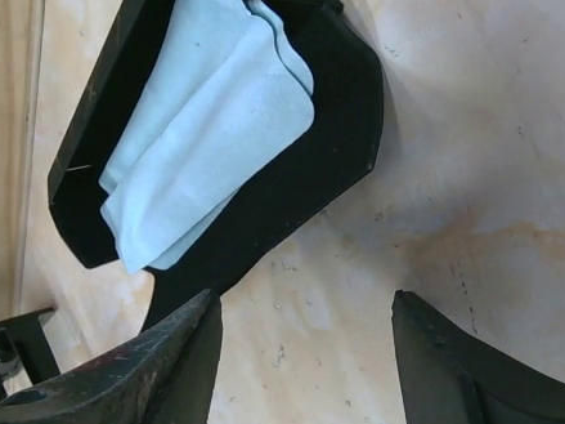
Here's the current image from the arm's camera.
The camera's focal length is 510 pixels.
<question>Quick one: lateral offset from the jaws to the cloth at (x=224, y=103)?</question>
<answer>2.9 cm to the left, more or less.</answer>
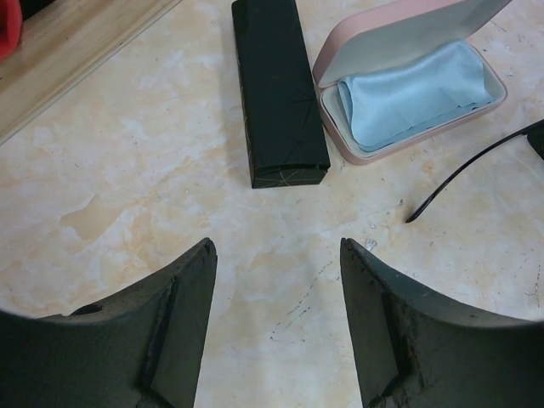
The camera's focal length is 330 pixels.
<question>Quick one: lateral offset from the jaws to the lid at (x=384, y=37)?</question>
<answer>7.1 cm to the right, more or less.</answer>
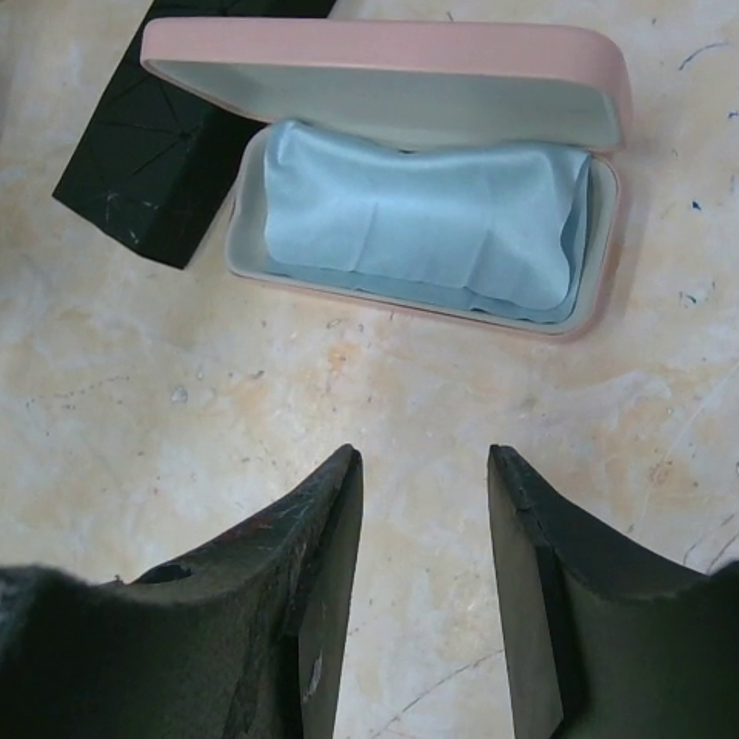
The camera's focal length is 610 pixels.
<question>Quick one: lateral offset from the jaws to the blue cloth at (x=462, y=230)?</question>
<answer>1.2 cm to the right, more or less.</answer>
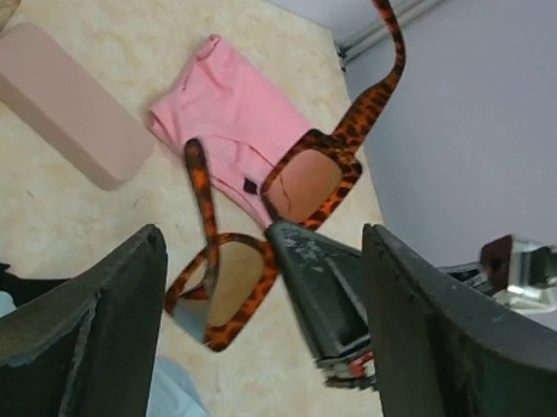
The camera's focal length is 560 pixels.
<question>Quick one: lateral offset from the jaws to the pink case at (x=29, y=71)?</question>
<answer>20.3 cm to the left, more or less.</answer>
